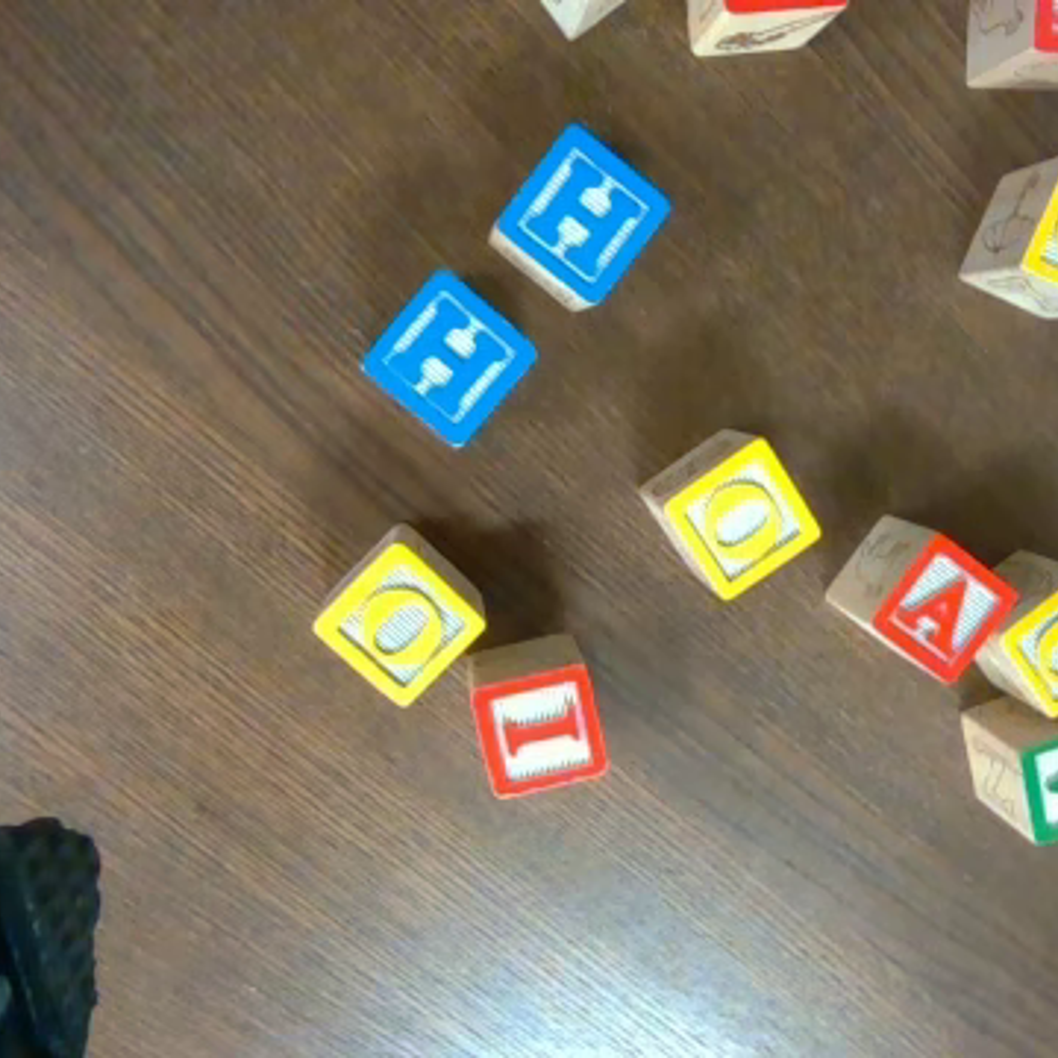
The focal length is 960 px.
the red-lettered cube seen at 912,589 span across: 40 mm
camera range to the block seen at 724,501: 234 mm
